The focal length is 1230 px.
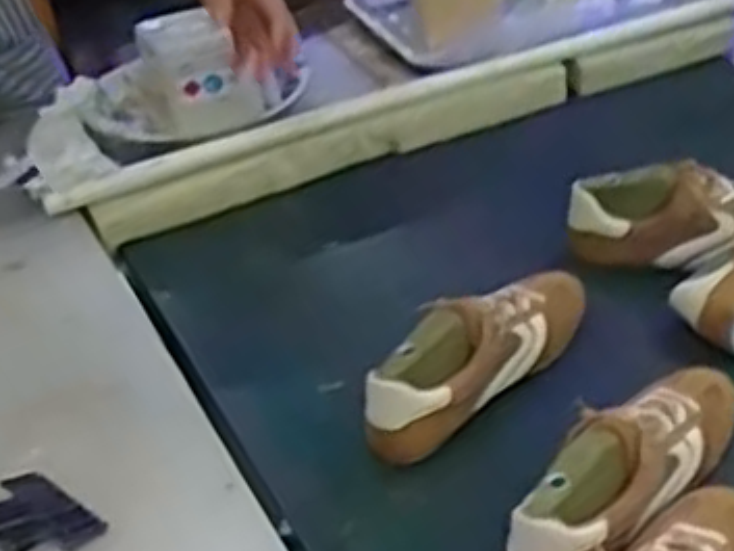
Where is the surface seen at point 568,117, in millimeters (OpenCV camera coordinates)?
(242, -190, 1457)

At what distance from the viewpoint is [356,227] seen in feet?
4.392

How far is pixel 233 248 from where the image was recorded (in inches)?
51.62

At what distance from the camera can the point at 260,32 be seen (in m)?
1.211

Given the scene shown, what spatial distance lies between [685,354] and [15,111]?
874 millimetres

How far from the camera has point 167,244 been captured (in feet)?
4.430

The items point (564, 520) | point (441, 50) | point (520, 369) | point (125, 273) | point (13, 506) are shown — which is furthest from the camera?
point (441, 50)

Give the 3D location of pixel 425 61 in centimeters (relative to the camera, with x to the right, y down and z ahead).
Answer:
(7.1, -26.1, 149.7)

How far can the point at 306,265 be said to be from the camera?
1.288 meters

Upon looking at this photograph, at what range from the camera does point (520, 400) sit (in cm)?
105.8

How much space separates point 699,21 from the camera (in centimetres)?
152.3

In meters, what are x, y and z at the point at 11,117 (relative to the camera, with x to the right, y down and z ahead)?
(-0.420, -0.190, 1.526)

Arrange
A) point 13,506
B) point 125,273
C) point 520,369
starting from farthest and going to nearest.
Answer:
1. point 125,273
2. point 520,369
3. point 13,506

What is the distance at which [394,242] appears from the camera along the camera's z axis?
1.325 m

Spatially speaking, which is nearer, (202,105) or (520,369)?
(520,369)

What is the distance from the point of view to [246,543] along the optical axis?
2.862 ft

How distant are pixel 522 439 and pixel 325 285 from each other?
1.177 ft

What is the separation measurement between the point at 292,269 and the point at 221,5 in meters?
0.273

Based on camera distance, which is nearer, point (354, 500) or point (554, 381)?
point (354, 500)

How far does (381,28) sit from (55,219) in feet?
1.594

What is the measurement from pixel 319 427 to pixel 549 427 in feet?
0.693

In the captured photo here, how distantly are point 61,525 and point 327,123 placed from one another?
61.4 centimetres

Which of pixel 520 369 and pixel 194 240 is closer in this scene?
pixel 520 369
